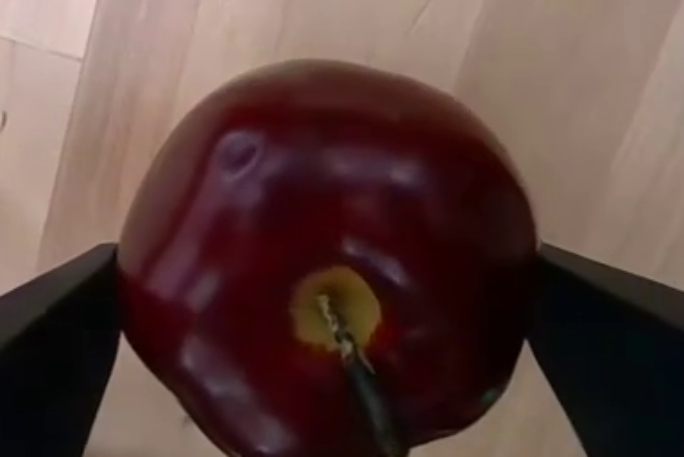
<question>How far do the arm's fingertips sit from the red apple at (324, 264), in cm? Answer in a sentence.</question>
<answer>From the end effector fingertips to the red apple at (324, 264) it is 3.2 cm.</answer>
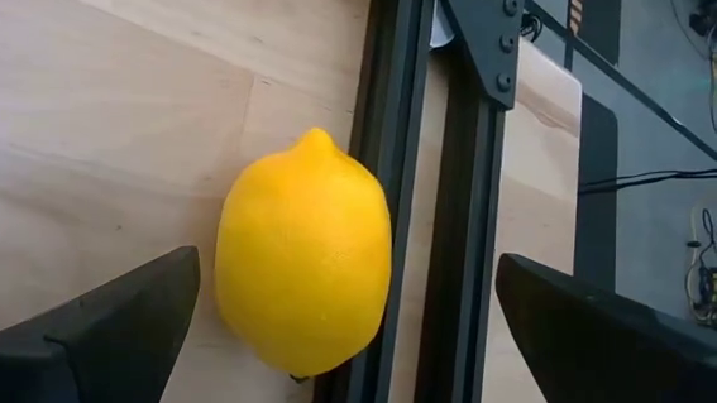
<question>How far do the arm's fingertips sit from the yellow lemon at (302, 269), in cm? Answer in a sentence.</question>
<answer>From the end effector fingertips to the yellow lemon at (302, 269) it is 1.4 cm.</answer>
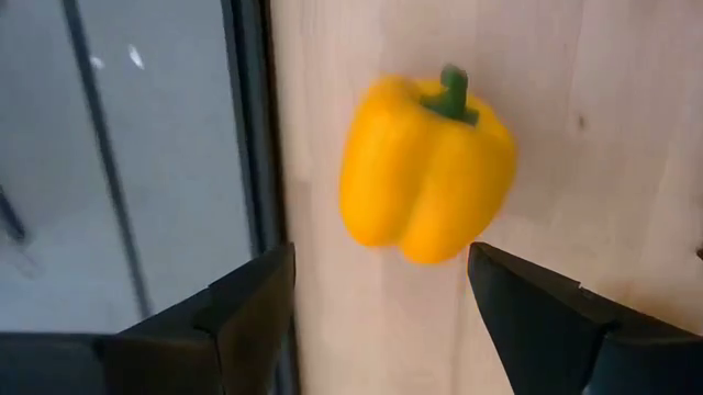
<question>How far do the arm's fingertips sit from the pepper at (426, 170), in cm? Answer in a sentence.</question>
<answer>From the end effector fingertips to the pepper at (426, 170) it is 4.3 cm.</answer>
